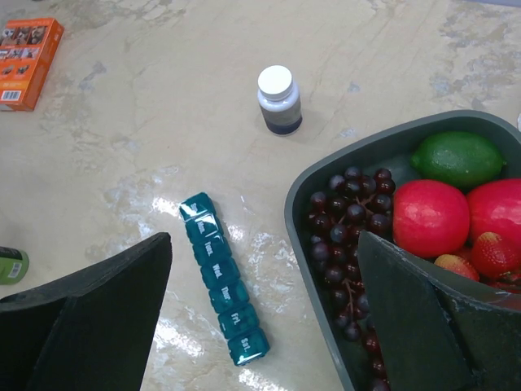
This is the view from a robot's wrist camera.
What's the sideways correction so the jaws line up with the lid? Right by 1.1 centimetres.
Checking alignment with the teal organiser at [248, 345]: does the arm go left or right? Left.
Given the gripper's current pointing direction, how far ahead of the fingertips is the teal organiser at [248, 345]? 1.5 centimetres.
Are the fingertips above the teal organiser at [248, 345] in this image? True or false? True.
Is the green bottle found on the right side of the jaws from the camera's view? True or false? False.
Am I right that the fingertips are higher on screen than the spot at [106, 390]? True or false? True.
